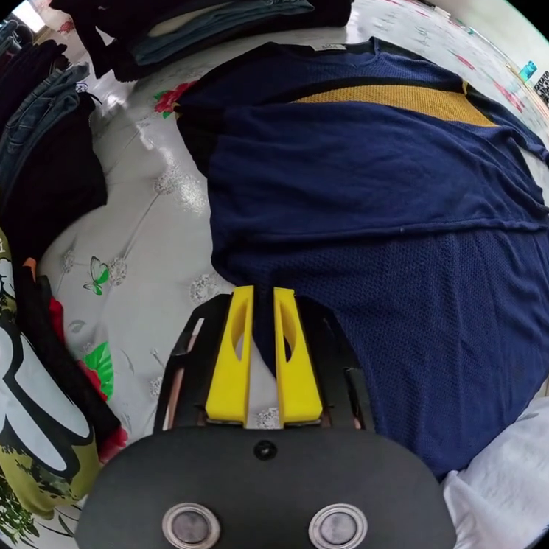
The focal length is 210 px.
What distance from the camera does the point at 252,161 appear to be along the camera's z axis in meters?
0.168

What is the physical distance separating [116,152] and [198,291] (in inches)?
8.44

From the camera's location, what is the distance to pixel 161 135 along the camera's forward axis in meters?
0.182

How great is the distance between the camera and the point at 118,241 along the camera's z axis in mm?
175

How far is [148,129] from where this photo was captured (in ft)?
0.604

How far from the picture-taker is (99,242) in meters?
0.176

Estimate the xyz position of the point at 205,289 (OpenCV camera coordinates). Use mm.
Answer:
(-56, 12, 163)

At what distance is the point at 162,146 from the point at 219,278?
164 mm

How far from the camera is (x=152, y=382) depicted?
156 millimetres

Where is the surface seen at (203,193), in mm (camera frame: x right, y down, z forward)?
(-64, -74, 175)

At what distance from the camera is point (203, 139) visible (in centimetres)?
17.8

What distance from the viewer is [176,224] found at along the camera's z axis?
6.77 inches

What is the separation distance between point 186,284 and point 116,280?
0.276 feet

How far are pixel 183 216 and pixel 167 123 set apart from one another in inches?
5.10

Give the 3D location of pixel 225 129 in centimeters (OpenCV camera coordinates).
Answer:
(-4.8, -14.6, 17.6)

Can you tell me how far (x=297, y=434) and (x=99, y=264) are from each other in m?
0.240

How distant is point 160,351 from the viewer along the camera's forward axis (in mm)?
159

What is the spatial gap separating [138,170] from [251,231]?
15.5 centimetres
